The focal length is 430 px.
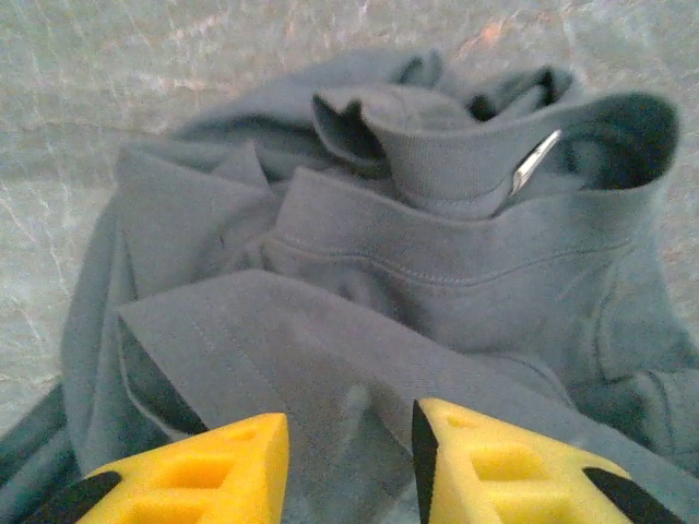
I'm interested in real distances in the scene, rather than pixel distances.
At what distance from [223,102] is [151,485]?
0.592 feet

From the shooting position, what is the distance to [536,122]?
144 millimetres

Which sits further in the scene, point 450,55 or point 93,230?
point 450,55

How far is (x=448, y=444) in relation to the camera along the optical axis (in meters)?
0.071

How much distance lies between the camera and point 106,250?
180mm

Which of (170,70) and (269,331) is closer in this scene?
(269,331)

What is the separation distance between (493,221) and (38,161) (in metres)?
0.185

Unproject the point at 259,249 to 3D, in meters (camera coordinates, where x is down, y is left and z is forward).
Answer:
(-0.005, 0.030, 0.152)

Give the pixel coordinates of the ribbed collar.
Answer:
(459, 164)

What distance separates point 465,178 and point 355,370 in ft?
0.235

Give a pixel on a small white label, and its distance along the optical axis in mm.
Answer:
[532, 164], 157 mm

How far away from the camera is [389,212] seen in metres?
0.145

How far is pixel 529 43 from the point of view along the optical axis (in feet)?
0.872

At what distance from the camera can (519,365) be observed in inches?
6.23

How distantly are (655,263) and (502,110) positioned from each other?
94 mm

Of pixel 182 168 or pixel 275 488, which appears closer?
pixel 275 488

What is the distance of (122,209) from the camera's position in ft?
0.516

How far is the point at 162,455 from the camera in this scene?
0.070 m

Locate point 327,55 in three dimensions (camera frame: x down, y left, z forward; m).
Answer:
(-0.109, 0.009, 0.223)
